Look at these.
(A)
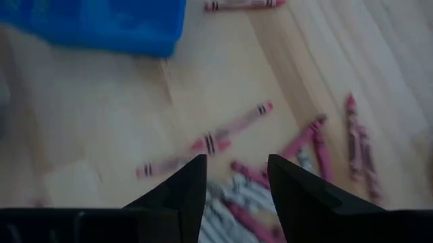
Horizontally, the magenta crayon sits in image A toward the right.
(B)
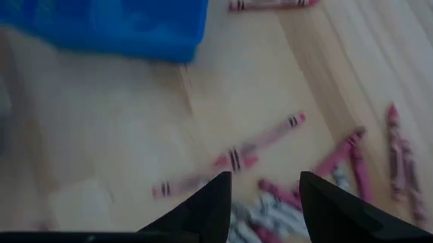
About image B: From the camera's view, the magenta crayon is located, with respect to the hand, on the right.
